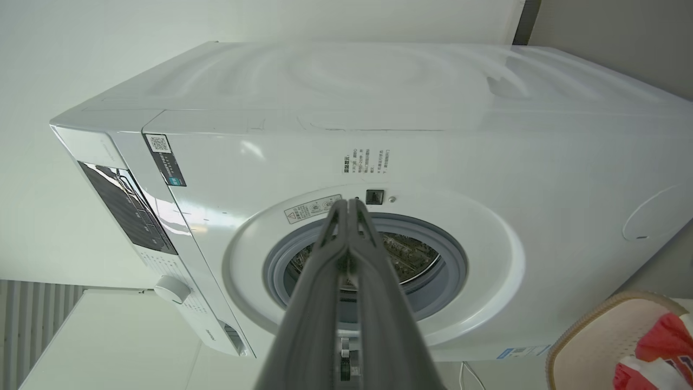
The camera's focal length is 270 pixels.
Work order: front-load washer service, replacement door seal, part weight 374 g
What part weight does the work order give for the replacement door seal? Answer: The work order gives a part weight of 374 g.
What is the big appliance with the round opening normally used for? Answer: It is normally used for washing clothes and other laundry.
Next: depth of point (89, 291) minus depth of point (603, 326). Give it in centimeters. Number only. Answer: 95.3
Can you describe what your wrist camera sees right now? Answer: I see a white front-loading washing machine that appears turned on its side in my view, with its round door opening in front of my gripper. Its control panel and dial are on the left, and a beige container holding red and white fabric is at the lower right. Pale walls surround the machine.
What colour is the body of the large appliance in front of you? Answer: The appliance's body is white.
